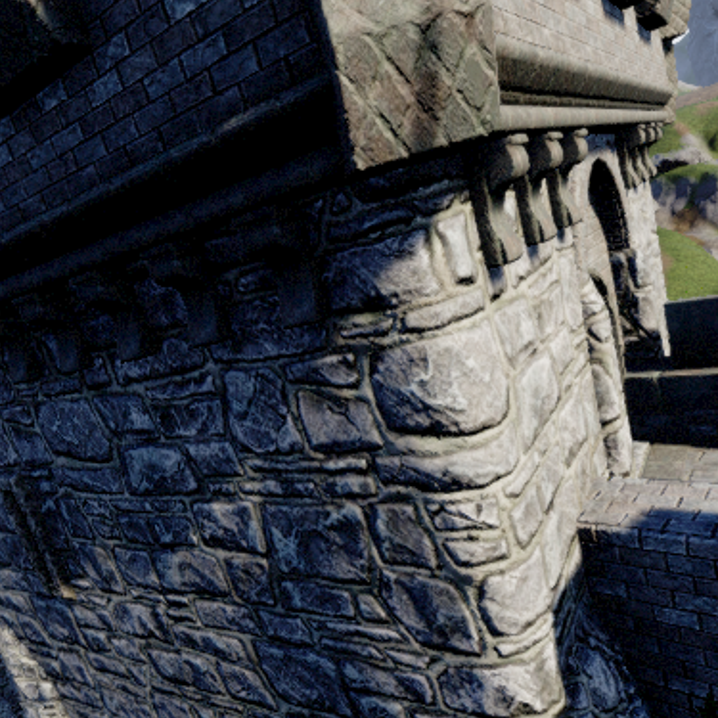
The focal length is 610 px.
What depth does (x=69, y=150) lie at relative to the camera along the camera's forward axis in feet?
15.1

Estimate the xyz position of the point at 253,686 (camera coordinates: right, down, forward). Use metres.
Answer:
(-1.18, 3.66, 6.55)

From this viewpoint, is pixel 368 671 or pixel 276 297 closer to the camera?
pixel 276 297

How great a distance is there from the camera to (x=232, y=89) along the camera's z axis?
3.73m

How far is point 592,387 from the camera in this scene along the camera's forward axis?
6.80 meters

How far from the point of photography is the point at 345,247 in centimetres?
425

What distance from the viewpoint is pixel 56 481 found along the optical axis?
730 centimetres

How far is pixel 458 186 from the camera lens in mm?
4362

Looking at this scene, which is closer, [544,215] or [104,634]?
[544,215]

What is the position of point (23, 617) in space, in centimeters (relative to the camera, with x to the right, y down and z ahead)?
(-530, 410, 923)

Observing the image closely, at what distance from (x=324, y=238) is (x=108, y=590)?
19.0ft

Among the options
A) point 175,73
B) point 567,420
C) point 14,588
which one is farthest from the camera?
point 14,588

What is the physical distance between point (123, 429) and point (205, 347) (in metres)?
1.72

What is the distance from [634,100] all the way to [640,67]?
60cm

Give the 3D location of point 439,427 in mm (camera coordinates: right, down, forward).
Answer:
(562, 505, 4353)

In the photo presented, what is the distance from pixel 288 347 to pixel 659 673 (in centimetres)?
463

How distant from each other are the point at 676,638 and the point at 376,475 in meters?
3.23

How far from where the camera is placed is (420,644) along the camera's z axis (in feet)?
16.6

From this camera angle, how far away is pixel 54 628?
8.78 m

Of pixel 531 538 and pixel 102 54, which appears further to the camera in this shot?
pixel 531 538

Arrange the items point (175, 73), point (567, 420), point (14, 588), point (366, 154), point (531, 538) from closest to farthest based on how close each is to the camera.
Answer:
point (366, 154) → point (175, 73) → point (531, 538) → point (567, 420) → point (14, 588)

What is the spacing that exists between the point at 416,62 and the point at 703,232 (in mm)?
56904

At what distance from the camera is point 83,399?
6.44m
